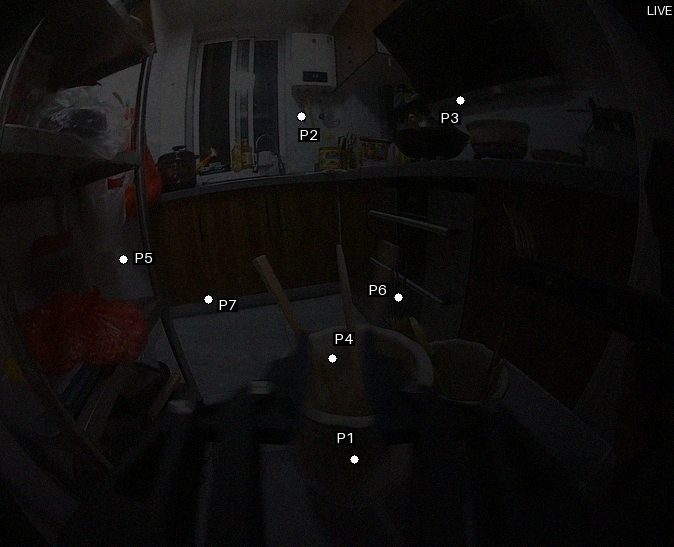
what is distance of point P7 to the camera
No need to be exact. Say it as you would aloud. One thousand four hundred seventy-two millimetres.
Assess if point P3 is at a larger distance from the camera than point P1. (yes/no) Yes.
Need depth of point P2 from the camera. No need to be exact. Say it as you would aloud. One thousand seven hundred sixty-five millimetres.
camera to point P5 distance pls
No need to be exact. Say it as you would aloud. Nine hundred forty-two millimetres.
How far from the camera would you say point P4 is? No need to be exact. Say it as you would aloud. One hundred sixty-two millimetres.
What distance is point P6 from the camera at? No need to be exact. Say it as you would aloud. One thousand ten millimetres.
